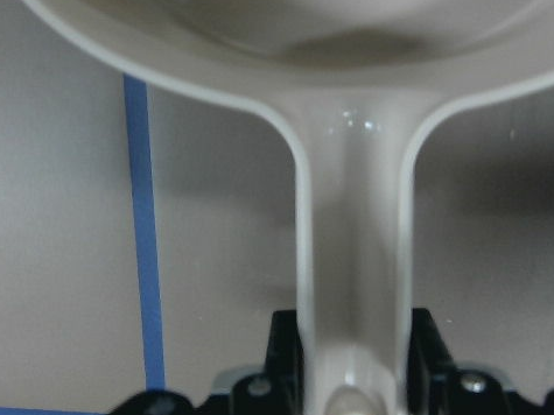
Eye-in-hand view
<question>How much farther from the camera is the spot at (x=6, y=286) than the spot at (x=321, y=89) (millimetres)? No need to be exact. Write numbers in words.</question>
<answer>one hundred twenty-one millimetres</answer>
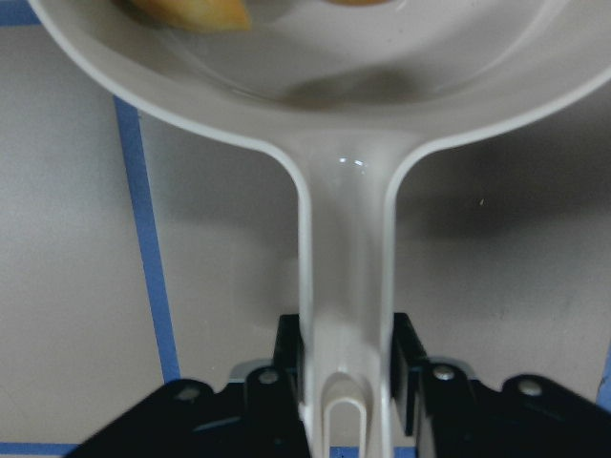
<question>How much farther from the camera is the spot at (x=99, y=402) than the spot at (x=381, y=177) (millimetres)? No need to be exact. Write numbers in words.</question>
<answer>one hundred ten millimetres</answer>
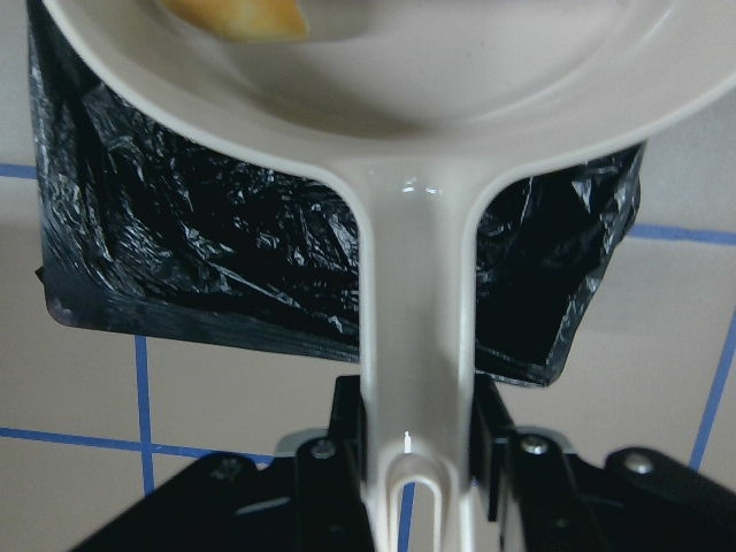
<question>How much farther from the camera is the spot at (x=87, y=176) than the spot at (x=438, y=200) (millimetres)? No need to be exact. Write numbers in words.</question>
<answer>one hundred sixty-nine millimetres</answer>
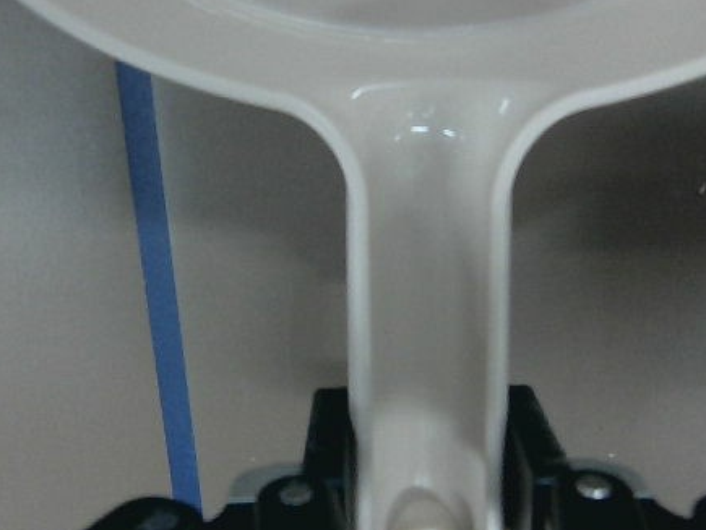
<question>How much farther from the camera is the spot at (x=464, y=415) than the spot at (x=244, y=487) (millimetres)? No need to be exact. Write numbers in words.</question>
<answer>thirty-eight millimetres</answer>
